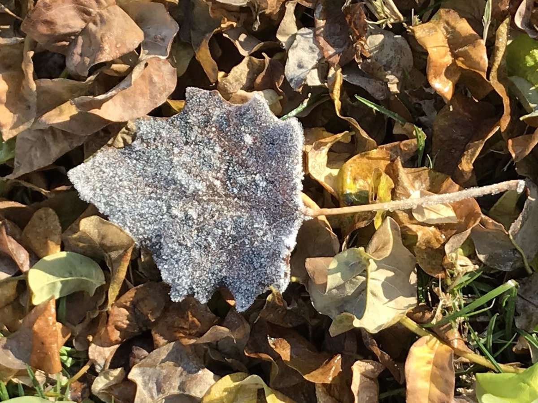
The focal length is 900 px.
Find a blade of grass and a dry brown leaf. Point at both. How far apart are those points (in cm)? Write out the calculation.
Blade of grass: pixel (477, 302), depth ~ 24.9 cm
Dry brown leaf: pixel (133, 92), depth ~ 24.7 cm
Offset in the image plane ~ 11.2 cm
Depth offset = 24.9 - 24.7 = 0.2 cm
Total distance = sqrt(offset in the image plane**2 + depth offset**2) = sqrt(11.2**2 + 0.2**2) = 11.2 cm
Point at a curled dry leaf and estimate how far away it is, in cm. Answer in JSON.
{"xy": [368, 283], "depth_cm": 24.1}
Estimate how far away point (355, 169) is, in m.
0.252
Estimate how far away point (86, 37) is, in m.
0.246
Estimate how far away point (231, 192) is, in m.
0.246
